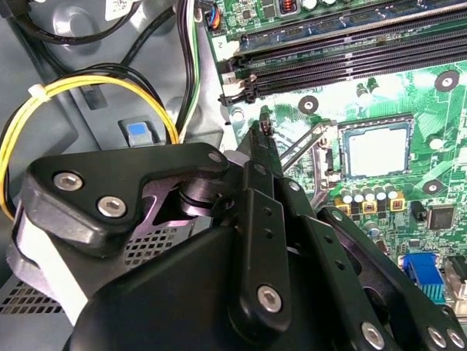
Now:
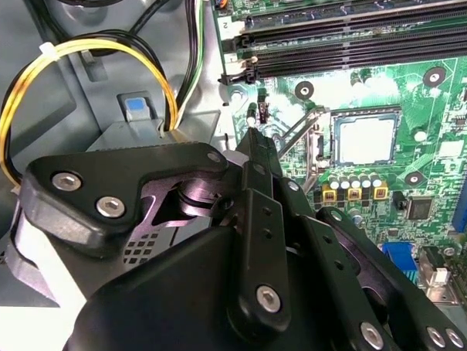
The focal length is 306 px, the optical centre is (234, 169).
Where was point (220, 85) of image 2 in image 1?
[220, 105]
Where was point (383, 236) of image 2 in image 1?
[403, 248]
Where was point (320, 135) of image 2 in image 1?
[328, 149]
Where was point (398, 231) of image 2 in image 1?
[420, 242]
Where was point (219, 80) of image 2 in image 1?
[219, 99]
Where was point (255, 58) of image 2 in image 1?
[253, 76]
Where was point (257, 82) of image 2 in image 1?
[258, 100]
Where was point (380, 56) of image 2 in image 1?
[387, 65]
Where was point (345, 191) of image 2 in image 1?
[359, 204]
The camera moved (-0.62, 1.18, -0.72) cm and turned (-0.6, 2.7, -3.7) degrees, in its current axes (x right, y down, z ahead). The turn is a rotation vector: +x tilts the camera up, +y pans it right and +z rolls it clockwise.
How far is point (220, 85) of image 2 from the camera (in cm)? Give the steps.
In image 1: (220, 105)
Lens distortion: small
Corrected for the turn = (220, 105) rotated by (0.6, -2.7, 3.7) degrees = (210, 100)
Shift in y = 100 - 85 = 15 px
Pixels from centre = 100 - 169 = -69 px
Depth = (focal length * move down - pixels from centre * move ahead) / shift = (306 * 1.18 - (-69) * (-0.72)) / 15 = (361.08 - 49.68) / 15 = 311.4 / 15 = 20.8 cm
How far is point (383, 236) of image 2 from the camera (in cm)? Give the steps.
In image 1: (403, 248)
Lens distortion: small
Corrected for the turn = (403, 248) rotated by (0.6, -2.7, 3.7) degrees = (379, 253)
Shift in y = 253 - 236 = 17 px
Pixels from centre = 253 - 169 = 84 px
Depth = (focal length * move down - pixels from centre * move ahead) / shift = (306 * 1.18 - 84 * (-0.72)) / 17 = (361.08 - (-60.48)) / 17 = 421.56 / 17 = 24.8 cm
